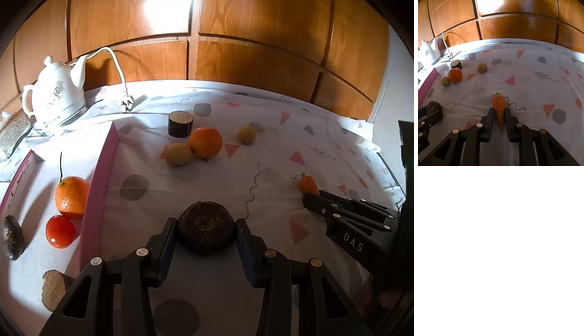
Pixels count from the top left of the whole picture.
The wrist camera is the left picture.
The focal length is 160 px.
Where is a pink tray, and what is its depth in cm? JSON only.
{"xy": [97, 191], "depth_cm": 11.5}
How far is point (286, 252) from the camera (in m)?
0.116
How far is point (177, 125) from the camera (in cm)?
19.9
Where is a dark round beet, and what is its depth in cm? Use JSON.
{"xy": [206, 227], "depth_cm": 10.7}
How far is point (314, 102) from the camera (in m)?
0.380
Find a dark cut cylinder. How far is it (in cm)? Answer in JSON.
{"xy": [181, 123], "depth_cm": 19.7}
